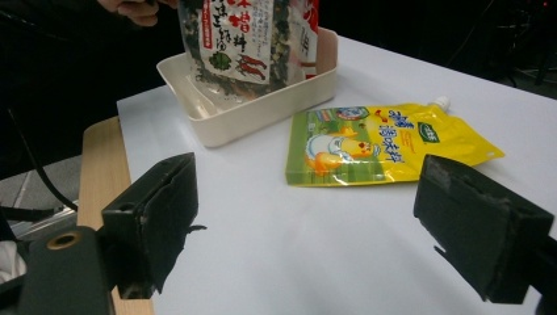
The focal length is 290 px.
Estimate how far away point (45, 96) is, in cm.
112.2
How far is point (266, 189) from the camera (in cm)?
30.6
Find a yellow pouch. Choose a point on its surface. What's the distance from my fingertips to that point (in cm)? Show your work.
Where the fingertips would meet: at (300, 173), depth ≈ 11.2 cm
Yellow pouch: at (381, 143), depth ≈ 30.6 cm
Forward = object depth - fingertip depth = 30.6 - 11.2 = 19.4 cm
Right of the fingertips ≈ 10.2 cm
Down from the fingertips ≈ -2.1 cm
Distance = sqrt(forward^2 + right^2 + down^2) = sqrt(19.4^2 + 10.2^2 + (-2.1)^2) = 22.0 cm
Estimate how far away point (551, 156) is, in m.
0.282
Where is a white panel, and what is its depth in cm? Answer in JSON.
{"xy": [252, 230], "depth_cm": 26.7}
